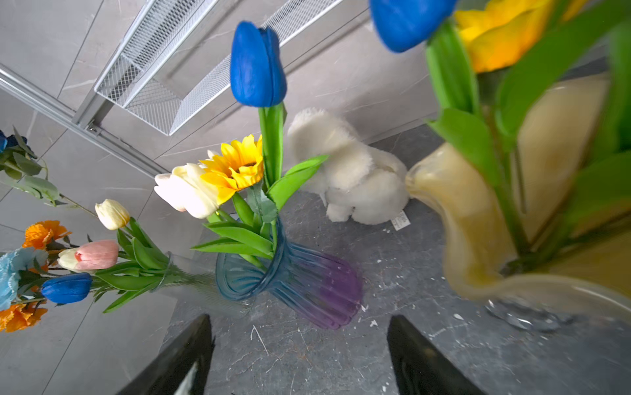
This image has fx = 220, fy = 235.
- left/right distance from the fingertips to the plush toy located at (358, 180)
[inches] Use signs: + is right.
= 2.6
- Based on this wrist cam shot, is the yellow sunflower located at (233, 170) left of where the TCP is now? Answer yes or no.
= Yes.
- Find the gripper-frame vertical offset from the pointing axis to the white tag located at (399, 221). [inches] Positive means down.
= 4.7
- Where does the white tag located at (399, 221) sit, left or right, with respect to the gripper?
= right
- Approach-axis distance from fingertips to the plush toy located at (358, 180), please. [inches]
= 7.8
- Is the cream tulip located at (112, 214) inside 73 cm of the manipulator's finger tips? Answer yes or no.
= Yes.
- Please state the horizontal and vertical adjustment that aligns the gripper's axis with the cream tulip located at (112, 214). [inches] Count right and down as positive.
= [-11.2, 3.1]
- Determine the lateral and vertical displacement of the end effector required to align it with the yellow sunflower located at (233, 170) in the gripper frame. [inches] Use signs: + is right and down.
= [-2.4, -0.9]
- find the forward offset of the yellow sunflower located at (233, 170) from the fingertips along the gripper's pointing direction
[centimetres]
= 11.6
